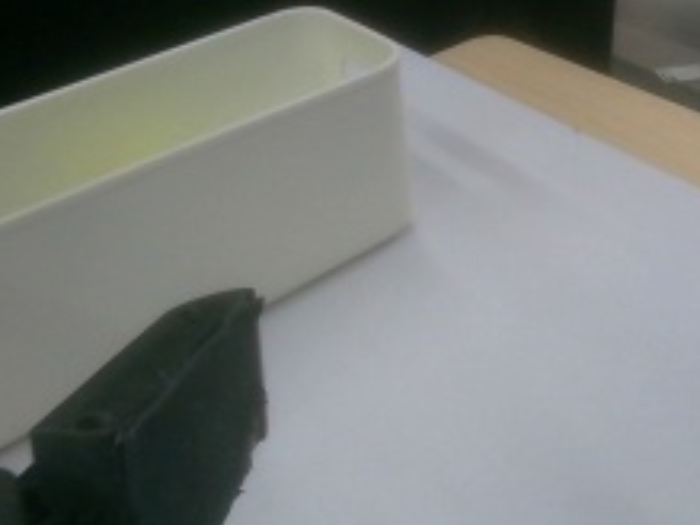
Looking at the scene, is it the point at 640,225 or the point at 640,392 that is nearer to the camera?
the point at 640,392

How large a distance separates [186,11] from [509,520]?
1154 millimetres

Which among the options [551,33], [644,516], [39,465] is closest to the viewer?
[39,465]

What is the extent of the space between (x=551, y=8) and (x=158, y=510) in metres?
1.59

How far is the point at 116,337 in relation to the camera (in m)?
0.30

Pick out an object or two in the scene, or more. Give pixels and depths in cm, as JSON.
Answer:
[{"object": "outer wall", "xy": [103, 238], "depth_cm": 27.7}]

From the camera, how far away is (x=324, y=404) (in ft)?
0.95

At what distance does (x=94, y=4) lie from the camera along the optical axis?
114.8 centimetres

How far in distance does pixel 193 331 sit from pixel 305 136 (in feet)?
0.73

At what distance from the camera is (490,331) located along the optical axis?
30.4 centimetres

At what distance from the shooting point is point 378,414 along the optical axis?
282mm

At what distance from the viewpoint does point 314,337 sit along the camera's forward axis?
1.053 ft

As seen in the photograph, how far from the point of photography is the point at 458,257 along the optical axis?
345 millimetres

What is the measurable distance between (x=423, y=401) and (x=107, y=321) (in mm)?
131

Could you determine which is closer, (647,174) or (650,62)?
(647,174)

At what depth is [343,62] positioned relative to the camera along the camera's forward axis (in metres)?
0.37

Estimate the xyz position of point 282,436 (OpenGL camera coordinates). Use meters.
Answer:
(-0.025, -0.069, -0.283)

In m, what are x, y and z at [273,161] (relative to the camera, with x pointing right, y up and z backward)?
(-0.030, 0.042, -0.299)
